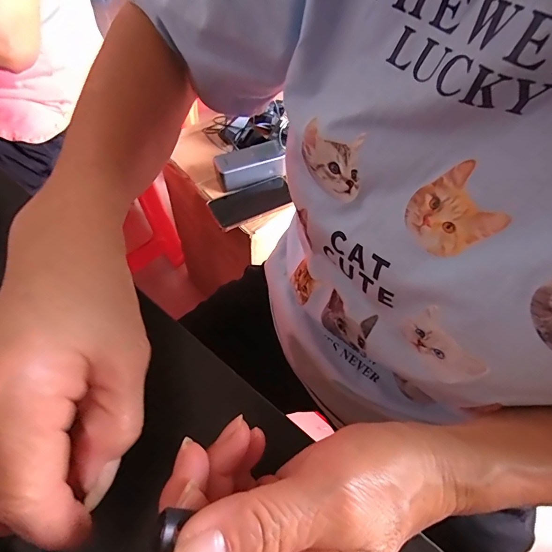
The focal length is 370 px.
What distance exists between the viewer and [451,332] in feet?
0.673

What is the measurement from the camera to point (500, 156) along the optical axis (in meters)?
0.173

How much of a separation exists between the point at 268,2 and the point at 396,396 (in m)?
0.291

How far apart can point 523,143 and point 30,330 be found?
0.219 meters

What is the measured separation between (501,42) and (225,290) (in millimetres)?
416

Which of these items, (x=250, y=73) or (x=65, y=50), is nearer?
(x=250, y=73)

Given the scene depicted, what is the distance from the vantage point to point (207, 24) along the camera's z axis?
0.241 m

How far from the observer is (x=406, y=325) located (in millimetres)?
231

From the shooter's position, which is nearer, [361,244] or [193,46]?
[361,244]

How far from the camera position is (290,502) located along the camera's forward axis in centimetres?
12.5

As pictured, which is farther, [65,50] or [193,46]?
[65,50]

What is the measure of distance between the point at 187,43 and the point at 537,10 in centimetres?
21.1

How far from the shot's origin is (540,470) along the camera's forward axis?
17.0cm

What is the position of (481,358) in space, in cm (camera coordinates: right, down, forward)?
(11.1, 4.5, 19.8)

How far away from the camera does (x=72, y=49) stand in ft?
2.163

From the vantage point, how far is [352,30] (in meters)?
0.193

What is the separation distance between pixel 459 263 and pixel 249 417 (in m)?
0.300

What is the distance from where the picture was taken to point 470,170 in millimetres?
180

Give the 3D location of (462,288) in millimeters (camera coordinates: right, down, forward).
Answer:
(97, 7, 191)

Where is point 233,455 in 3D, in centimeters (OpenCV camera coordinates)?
(-1.9, 8.1, 16.6)

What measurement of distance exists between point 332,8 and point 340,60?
2.4 centimetres

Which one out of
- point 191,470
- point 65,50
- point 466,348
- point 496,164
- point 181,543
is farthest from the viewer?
point 65,50

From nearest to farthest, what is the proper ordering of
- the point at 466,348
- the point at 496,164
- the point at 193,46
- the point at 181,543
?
the point at 181,543 → the point at 496,164 → the point at 466,348 → the point at 193,46
